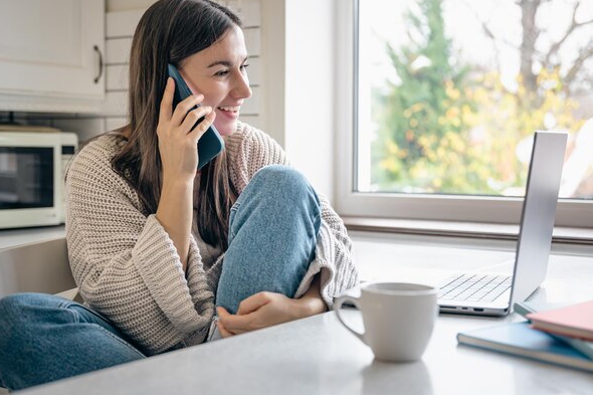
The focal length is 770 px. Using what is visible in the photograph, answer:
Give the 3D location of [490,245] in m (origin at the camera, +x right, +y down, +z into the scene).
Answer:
(0.49, 0.12, 1.95)

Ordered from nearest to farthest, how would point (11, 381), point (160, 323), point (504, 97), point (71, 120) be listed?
point (11, 381)
point (160, 323)
point (504, 97)
point (71, 120)

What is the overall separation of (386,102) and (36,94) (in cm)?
106

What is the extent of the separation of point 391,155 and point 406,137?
7 centimetres

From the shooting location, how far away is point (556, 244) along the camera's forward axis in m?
1.88

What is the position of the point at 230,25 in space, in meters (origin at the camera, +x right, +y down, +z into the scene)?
(-0.13, -0.34, 1.52)

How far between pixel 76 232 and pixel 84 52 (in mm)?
1206

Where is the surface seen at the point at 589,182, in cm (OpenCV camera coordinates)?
(78, -4, 206)

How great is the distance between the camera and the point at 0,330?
1058 millimetres

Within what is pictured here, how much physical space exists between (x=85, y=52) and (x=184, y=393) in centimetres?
198

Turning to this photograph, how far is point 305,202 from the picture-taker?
3.68ft

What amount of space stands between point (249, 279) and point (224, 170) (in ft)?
1.72

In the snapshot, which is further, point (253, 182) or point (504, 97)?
point (504, 97)

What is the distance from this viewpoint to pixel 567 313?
0.84 metres

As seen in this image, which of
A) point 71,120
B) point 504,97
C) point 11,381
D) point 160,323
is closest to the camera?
point 11,381

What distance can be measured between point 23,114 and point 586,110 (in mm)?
1771

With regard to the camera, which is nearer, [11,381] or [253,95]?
[11,381]

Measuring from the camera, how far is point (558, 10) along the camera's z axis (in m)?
2.08

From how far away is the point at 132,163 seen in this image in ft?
4.84

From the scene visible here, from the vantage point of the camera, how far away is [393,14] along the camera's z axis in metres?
2.36

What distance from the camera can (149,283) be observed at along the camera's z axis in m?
1.28

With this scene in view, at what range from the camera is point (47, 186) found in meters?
2.30
